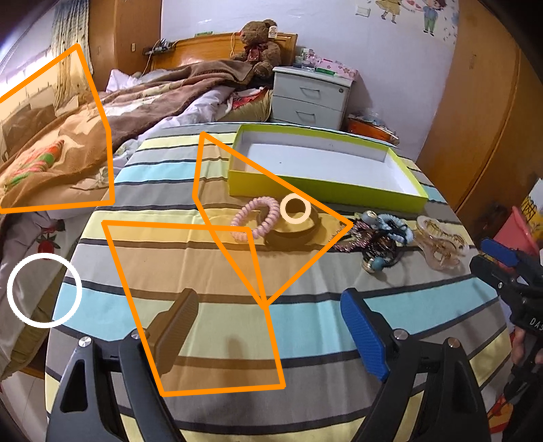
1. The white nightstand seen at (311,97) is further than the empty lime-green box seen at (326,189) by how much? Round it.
About 0.66 m
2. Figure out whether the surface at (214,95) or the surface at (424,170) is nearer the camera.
The surface at (214,95)
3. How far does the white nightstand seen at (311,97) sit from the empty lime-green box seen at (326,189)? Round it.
About 0.93 m
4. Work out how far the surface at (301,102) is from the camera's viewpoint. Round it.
About 0.93 m
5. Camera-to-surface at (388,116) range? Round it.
About 1.11 m
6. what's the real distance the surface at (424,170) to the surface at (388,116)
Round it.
About 0.45 m
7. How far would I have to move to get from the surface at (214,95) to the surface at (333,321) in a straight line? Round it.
About 0.88 m
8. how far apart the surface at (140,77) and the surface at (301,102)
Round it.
About 1.57 m
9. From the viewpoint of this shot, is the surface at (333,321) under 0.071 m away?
No
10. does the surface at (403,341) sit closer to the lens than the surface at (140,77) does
Yes
